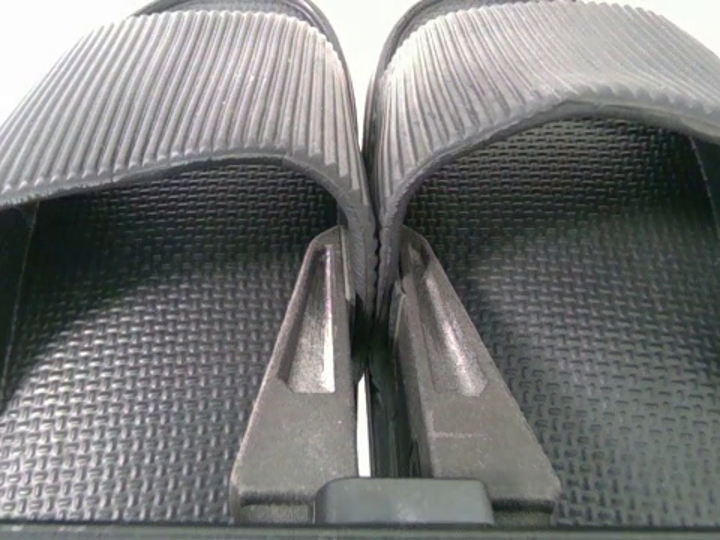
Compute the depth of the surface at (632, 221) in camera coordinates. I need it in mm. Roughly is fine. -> The distance from the camera to the surface at (632, 221) comes out to 139mm.
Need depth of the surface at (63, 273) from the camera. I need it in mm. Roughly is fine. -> Looking through the camera, the surface at (63, 273) is about 125mm away.
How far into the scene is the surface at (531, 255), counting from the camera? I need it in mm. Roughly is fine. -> The surface at (531, 255) appears at a camera distance of 134mm.
